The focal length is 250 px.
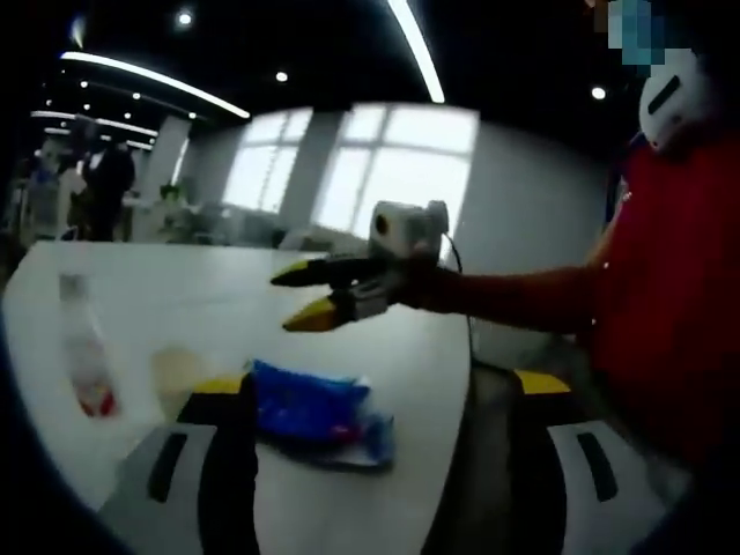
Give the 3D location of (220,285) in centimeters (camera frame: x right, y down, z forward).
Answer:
(-45.3, 3.9, 59.2)

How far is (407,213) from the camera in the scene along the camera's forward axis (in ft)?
0.78

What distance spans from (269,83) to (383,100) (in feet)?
6.34

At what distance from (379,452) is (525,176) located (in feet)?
8.56

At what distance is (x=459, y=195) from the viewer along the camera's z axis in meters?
2.34

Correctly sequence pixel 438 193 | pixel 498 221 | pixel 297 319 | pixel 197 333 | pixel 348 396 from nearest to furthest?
pixel 297 319, pixel 348 396, pixel 197 333, pixel 498 221, pixel 438 193

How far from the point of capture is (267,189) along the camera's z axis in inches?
132.89

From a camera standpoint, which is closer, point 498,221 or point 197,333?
point 197,333

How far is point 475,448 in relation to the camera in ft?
0.86

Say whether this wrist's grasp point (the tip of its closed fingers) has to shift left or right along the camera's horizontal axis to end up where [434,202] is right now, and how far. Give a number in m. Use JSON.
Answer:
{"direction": "right", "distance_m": 0.059}

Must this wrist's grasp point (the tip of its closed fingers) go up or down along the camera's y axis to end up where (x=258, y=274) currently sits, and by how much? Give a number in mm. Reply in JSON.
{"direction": "up", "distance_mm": 39}

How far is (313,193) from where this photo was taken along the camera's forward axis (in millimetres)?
3027

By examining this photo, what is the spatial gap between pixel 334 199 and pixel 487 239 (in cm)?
186.3

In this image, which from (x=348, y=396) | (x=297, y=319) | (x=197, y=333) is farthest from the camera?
(x=197, y=333)

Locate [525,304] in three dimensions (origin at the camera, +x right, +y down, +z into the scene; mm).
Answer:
(186, 42, 272)

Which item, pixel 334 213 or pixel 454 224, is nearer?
pixel 454 224

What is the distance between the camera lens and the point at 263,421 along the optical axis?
19.4 cm

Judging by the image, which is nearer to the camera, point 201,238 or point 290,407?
point 290,407

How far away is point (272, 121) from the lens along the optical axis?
3.41 m

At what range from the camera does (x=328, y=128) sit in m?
2.96

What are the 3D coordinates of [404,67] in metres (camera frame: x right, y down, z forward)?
(0.294, -2.450, 2.190)

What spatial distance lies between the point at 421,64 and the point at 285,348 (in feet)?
7.86

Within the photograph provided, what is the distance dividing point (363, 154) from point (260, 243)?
1.62 m

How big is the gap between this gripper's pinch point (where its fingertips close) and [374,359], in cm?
37.4

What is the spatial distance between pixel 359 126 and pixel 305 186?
1.08 m

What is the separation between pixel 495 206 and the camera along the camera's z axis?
85.98 inches

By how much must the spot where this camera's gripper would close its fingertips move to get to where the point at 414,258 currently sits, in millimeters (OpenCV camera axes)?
(38, -64, 124)
